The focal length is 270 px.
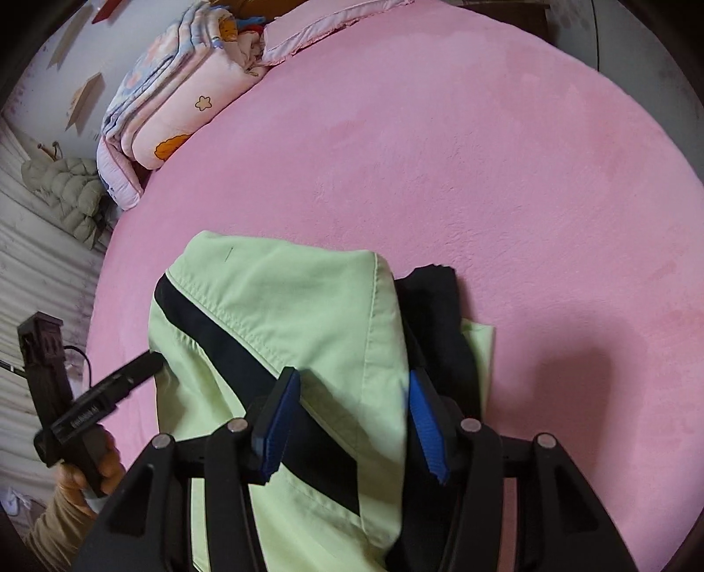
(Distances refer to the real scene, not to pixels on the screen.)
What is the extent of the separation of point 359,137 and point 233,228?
20.9 centimetres

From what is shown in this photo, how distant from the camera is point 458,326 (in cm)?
16.5

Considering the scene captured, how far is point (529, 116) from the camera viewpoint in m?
0.195

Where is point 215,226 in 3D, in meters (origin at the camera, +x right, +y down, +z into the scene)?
(-0.215, -0.116, 0.374)

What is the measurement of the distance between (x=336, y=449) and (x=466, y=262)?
0.154m

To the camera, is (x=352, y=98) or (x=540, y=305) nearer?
(x=540, y=305)

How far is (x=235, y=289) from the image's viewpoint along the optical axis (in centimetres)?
14.5

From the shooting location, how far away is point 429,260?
0.202 metres

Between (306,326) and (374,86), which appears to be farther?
(374,86)

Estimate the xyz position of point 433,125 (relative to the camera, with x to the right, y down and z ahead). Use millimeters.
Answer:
(91, -198, 249)

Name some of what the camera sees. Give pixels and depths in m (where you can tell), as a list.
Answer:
- folded quilt [175, 110]: 0.632 m
- puffy jacket [66, 188]

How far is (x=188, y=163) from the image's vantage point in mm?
615

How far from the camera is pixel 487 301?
17.2 cm

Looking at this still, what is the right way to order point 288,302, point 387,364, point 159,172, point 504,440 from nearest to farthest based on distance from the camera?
point 504,440 → point 387,364 → point 288,302 → point 159,172

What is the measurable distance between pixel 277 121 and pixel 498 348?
1.727ft

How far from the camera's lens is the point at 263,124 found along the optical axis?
0.454 m

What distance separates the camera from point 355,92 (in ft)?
1.140

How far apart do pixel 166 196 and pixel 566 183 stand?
87.0cm
